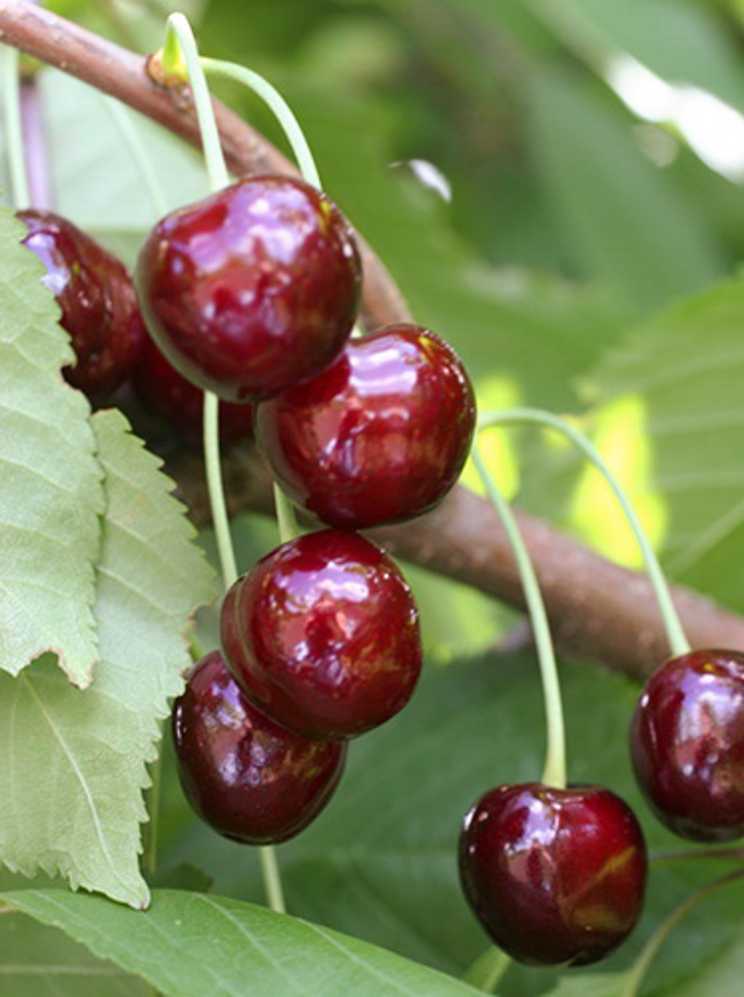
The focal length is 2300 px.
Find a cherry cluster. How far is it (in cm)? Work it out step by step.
Position in the image: (334, 463)
Endpoints: (292, 182), (304, 822)
Apparent size = √((304 - 292)² + (822 - 182)²) = 640 px
Real size ≈ 7.2 cm
Depth = focal length × real size / apparent size = 2300 × 7.2 / 640 = 25.9 cm
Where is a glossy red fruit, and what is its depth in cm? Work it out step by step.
Position in the image: (250, 286)
Endpoints: (162, 351), (342, 218)
Apparent size = √((342 - 162)² + (351 - 218)²) = 224 px
Real size ≈ 2.4 cm
Depth = focal length × real size / apparent size = 2300 × 2.4 / 224 = 24.6 cm
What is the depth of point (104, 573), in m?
0.279
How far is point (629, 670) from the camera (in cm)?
36.6
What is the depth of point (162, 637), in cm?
27.6
